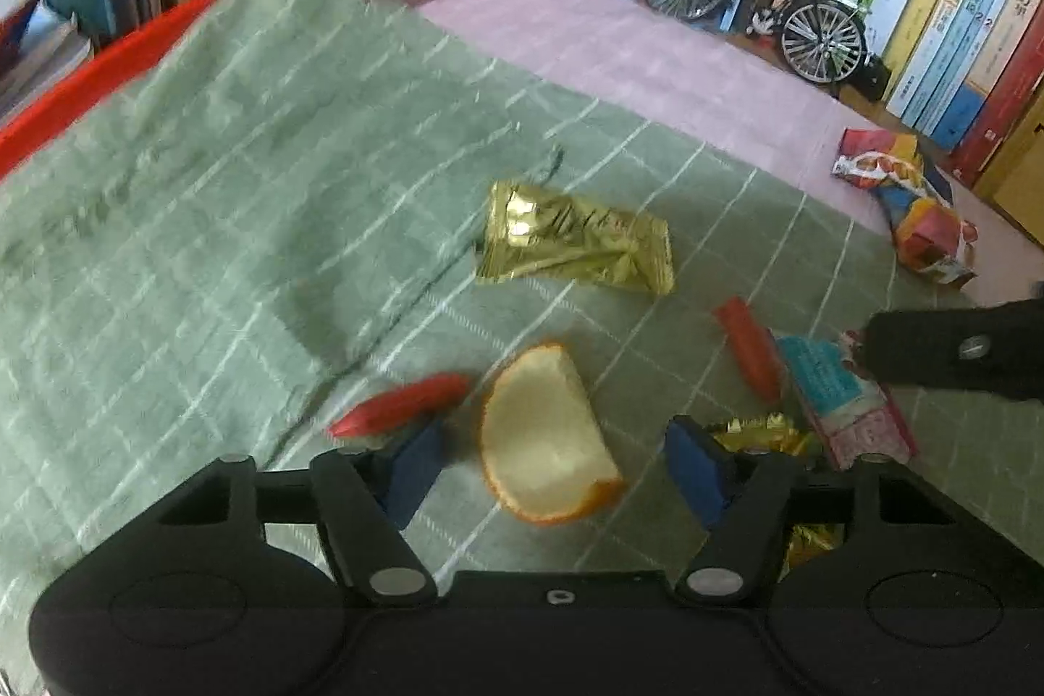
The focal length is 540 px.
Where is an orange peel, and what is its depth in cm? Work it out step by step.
Location: (546, 439)
Edge pixels: (480, 465), (595, 417)
Apparent size = √((595 − 480)² + (465 − 417)²) = 125 px
Real size ≈ 3.7 cm
Distance from the camera = focal length × real size / apparent size = 540 × 3.7 / 125 = 16.0 cm
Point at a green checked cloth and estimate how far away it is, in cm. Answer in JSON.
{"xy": [202, 215], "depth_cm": 19.4}
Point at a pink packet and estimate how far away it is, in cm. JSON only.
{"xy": [846, 411], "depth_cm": 14.5}
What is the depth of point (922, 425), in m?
0.188
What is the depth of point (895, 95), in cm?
35.1
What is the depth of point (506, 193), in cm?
20.2
